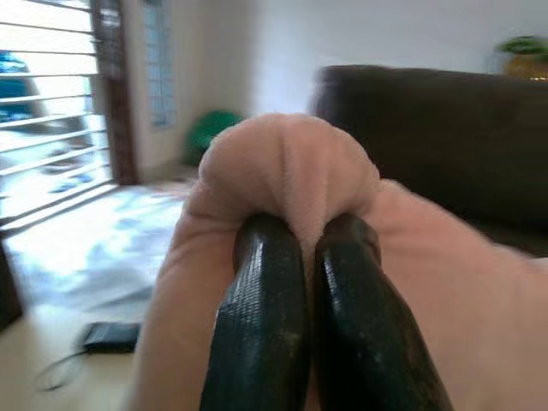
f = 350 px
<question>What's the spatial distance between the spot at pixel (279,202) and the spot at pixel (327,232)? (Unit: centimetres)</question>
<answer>1.4cm.</answer>
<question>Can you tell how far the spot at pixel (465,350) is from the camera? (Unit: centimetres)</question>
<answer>9.3cm.</answer>
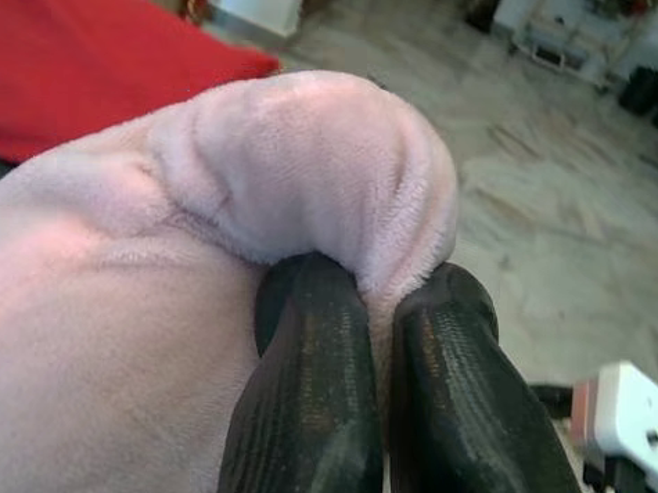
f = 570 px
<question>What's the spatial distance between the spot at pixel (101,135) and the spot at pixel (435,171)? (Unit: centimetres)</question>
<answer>7.0cm.</answer>
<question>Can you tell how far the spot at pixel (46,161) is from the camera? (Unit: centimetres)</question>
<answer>11.0cm.</answer>
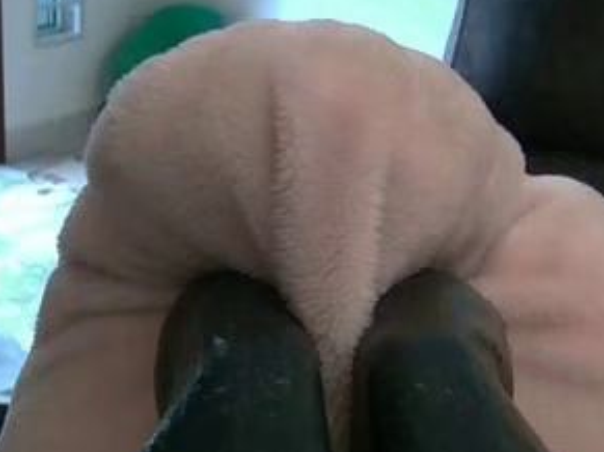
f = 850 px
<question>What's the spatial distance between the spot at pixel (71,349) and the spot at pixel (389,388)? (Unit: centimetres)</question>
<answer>5.4cm.</answer>
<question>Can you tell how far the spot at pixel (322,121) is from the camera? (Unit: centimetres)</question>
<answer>8.4cm.</answer>
